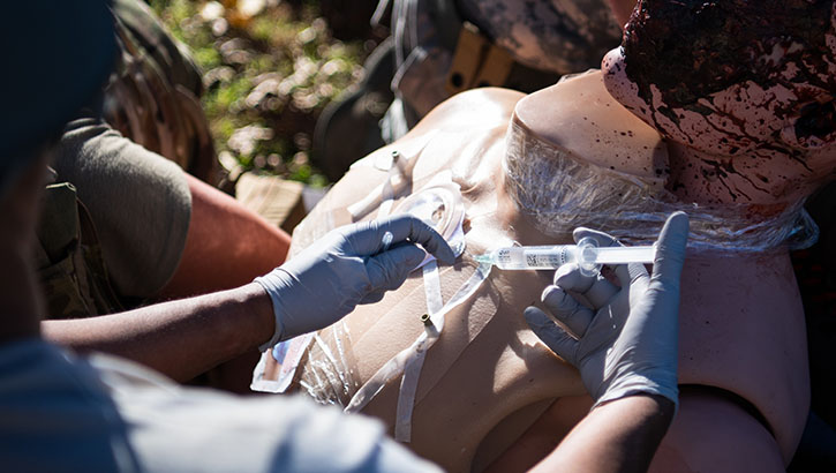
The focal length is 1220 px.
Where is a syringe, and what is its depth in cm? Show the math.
Location: (565, 256)
Edges: (475, 258), (655, 254)
Size in pixels = √((655 − 475)² + (258 − 254)²) = 180 px
Actual size ≈ 16.0 cm
Depth = focal length × actual size ÷ size in pixels = 1220 × 16.0 ÷ 180 = 108.4 cm
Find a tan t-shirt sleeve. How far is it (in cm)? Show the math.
Location: (127, 204)
Edges: (85, 119), (166, 280)
Size in pixels = √((166 − 85)² + (280 − 119)²) = 180 px
Actual size ≈ 19.7 cm
Depth = focal length × actual size ÷ size in pixels = 1220 × 19.7 ÷ 180 = 133.5 cm
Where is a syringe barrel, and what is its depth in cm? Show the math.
Location: (534, 256)
Edges: (492, 258), (574, 254)
Size in pixels = √((574 − 492)² + (258 − 254)²) = 82 px
Actual size ≈ 7.4 cm
Depth = focal length × actual size ÷ size in pixels = 1220 × 7.4 ÷ 82 = 110.1 cm
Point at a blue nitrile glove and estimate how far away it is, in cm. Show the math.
Location: (347, 272)
Edges: (273, 309), (435, 231)
Size in pixels = √((435 − 273)² + (309 − 231)²) = 180 px
Actual size ≈ 16.7 cm
Depth = focal length × actual size ÷ size in pixels = 1220 × 16.7 ÷ 180 = 113.2 cm
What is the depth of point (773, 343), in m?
1.067
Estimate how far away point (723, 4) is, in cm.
100.6
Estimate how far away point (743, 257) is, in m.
1.096
